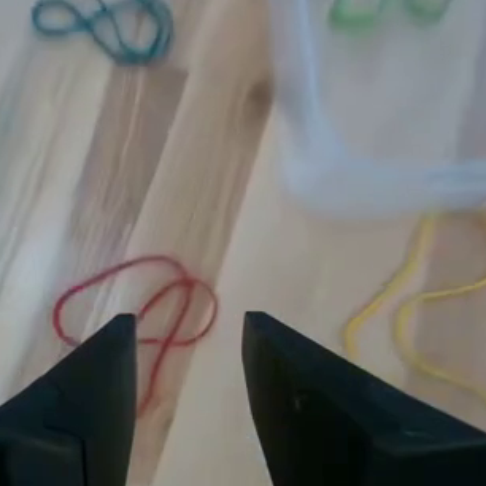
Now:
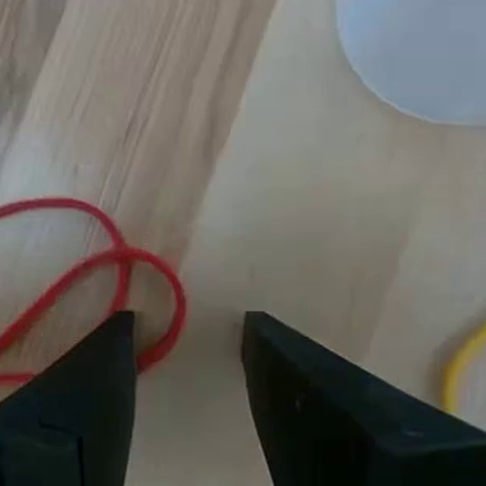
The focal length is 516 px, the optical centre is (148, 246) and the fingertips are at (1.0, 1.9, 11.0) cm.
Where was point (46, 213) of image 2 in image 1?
[150, 263]
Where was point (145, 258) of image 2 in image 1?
[198, 282]
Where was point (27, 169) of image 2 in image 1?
[141, 242]
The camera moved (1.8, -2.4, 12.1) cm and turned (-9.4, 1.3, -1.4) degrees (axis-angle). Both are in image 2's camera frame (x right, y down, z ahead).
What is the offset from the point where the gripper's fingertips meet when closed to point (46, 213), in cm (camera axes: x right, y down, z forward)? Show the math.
In image 1: (150, 263)
Lens distortion: small
Without the rotation = (150, 263) rotated by (9.4, -1.3, 1.4) degrees = (139, 178)
Shift in x = 139 - 46 = 93 px
Pixels from centre = 139 - 148 = -9 px
Depth = (focal length * move right - pixels from centre * move ahead) / shift = (516 * 1.8 - (-9) * 12.1) / 93 = (928.8 - (-108.9)) / 93 = 1037.7 / 93 = 11.2 cm
Right of the camera = (x - centre x) * depth / focal length = (46 - 148) * 11.2 / 516 = -2.2 cm
Down from the camera = (y - centre y) * depth / focal length = (213 - 246) * 11.2 / 516 = -0.7 cm
From the fingertips = (right, down, depth) - fingertips = (-2.2, -0.7, 11.2) - (1.0, 1.9, 11.0) = (-3.2, -2.6, 0.2) cm
Would closing now pinch that exact spot? no
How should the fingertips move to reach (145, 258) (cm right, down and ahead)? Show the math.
In image 1: (198, 282)
Lens distortion: small
Without the rotation = (198, 282) rotated by (9.4, -1.3, 1.4) degrees = (186, 198)
Shift in y = 198 - 258 = -60 px
Pixels from centre = 198 - 246 = -48 px
Depth = (focal length * move down - pixels from centre * move ahead) / shift = (516 * (-2.4) - (-48) * 12.1) / (-60) = (-1238.4 - (-580.8)) / (-60) = -657.6 / (-60) = 11.0 cm
Right of the camera = (x - centre x) * depth / focal length = (145 - 148) * 11.0 / 516 = -0.1 cm
Down from the camera = (y - centre y) * depth / focal length = (258 - 246) * 11.0 / 516 = 0.3 cm
From the fingertips = (right, down, depth) - fingertips = (-0.1, 0.3, 11.0) - (1.0, 1.9, 11.0) = (-1.1, -1.6, 0.0) cm
Would closing now pinch that exact spot? maybe
